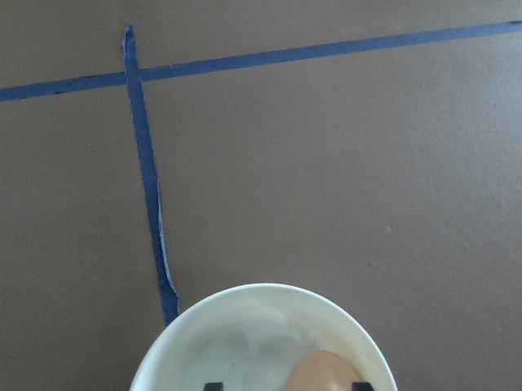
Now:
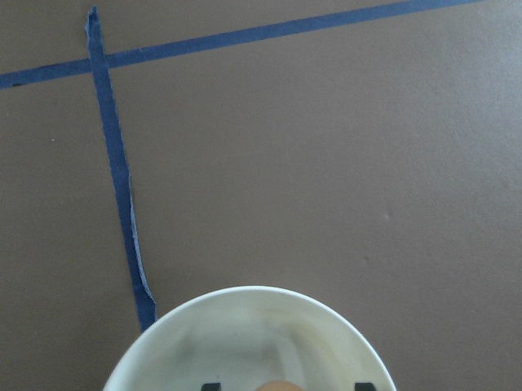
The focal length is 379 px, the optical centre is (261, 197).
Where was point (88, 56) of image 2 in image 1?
[124, 70]
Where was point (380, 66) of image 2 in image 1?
[388, 91]
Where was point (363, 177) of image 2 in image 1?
[369, 191]
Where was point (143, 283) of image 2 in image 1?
[168, 278]
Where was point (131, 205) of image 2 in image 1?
[159, 207]
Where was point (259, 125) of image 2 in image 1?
[277, 140]
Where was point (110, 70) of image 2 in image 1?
[143, 83]
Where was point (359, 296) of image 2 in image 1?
[361, 299]
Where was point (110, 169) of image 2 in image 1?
[141, 173]
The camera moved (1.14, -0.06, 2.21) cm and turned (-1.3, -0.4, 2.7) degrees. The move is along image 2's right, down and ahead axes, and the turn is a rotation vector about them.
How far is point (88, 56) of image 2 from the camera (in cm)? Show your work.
Same point in image 1: (124, 70)
Lens distortion: small
Without the rotation = (124, 70) rotated by (1.3, 0.4, -2.7) degrees = (120, 67)
Parallax in x = 120 - 88 = 32 px
Pixels from centre = 120 - 261 = -141 px
Depth = (focal length · move right - pixels from centre · move ahead) / parallax = (379 · 1.14 - (-141) · 2.21) / 32 = (432.06 - (-311.61)) / 32 = 743.67 / 32 = 23.2 cm
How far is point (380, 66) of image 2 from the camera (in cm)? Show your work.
Same point in image 1: (388, 91)
Lens distortion: small
Without the rotation = (388, 91) rotated by (1.3, 0.4, -2.7) degrees = (386, 75)
Parallax in y = 75 - 66 = 9 px, too small to triangulate
Estimated depth ≈ 25.0 cm
